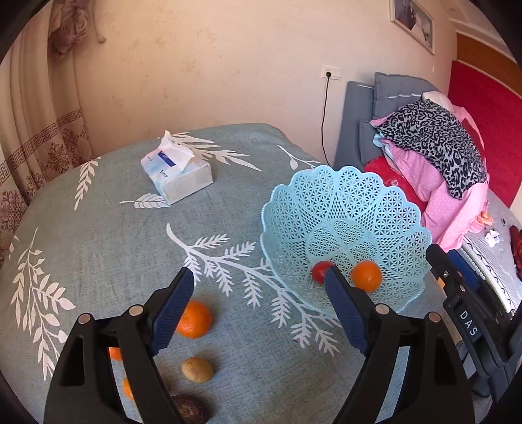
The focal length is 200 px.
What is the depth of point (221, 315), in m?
0.189
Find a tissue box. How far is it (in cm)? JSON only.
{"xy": [176, 175], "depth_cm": 28.7}
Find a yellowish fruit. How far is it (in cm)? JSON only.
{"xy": [197, 369], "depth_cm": 13.0}
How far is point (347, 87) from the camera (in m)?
1.153
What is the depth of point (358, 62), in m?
1.040
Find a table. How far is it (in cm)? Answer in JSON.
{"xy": [97, 234], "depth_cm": 25.0}
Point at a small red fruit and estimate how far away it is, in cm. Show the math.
Position in the image: (319, 270)
Endpoints: (315, 281), (325, 260)
Size in pixels = √((325 - 315)² + (281 - 260)²) = 23 px
True size ≈ 2.5 cm
Distance = focal length × true size / size in pixels = 200 × 2.5 / 23 = 21.7 cm
